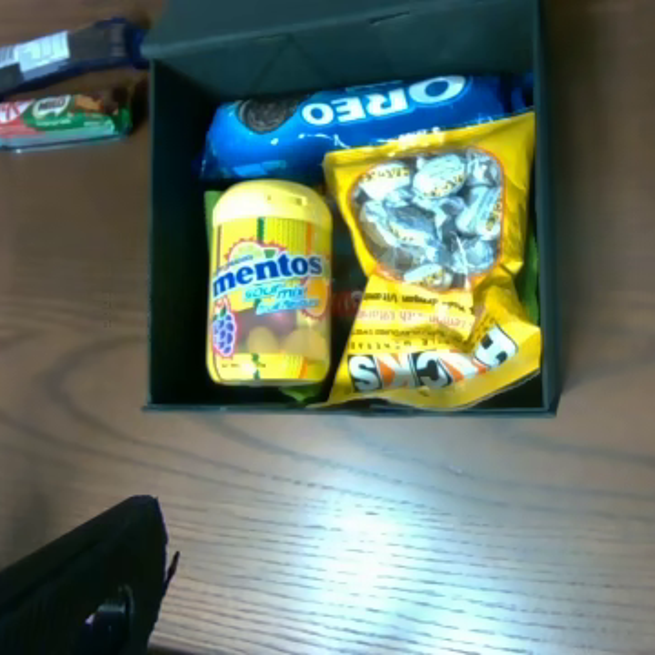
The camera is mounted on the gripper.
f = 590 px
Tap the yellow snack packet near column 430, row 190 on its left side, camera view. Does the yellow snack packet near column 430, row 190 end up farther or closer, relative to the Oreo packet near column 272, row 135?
Farther.
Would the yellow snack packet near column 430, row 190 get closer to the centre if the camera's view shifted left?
No.
